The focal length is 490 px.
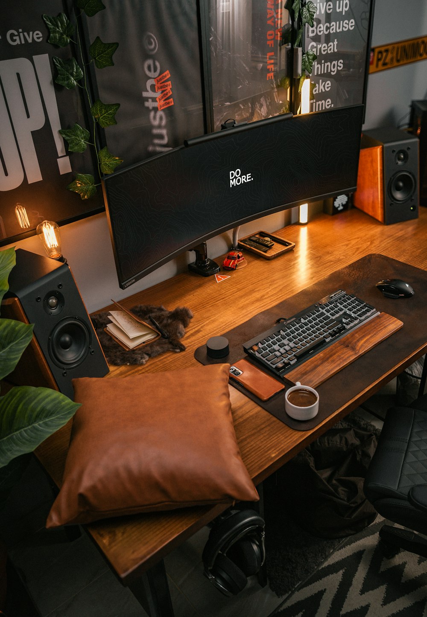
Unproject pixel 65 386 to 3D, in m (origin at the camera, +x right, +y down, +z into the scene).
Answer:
(-0.39, 0.20, 1.30)

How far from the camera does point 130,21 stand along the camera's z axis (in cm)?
147

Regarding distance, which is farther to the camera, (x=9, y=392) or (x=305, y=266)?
(x=305, y=266)

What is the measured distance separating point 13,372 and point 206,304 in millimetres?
662

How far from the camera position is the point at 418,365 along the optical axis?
7.47ft

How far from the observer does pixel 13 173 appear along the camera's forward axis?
140 cm

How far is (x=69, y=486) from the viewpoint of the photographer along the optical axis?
101 centimetres

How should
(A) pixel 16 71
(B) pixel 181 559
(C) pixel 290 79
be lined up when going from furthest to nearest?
(C) pixel 290 79
(B) pixel 181 559
(A) pixel 16 71

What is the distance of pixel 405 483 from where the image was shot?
1328 millimetres

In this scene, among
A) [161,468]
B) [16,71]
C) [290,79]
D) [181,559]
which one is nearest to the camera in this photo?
[161,468]

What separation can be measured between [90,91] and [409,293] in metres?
1.19

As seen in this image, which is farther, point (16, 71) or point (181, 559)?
point (181, 559)

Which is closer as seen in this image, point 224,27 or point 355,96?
point 224,27

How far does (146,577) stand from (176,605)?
58cm

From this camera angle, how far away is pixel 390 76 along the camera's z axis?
8.18ft

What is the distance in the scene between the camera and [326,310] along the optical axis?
5.21ft

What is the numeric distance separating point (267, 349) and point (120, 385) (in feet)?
1.49

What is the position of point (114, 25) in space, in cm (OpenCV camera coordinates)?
(-29, -82, 144)

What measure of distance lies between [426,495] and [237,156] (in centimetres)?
119

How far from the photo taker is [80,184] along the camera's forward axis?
1.54 m

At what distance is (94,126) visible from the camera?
150 cm

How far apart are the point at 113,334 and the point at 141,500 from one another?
674 millimetres

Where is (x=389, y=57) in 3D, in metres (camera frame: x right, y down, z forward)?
(0.86, -1.23, 2.41)
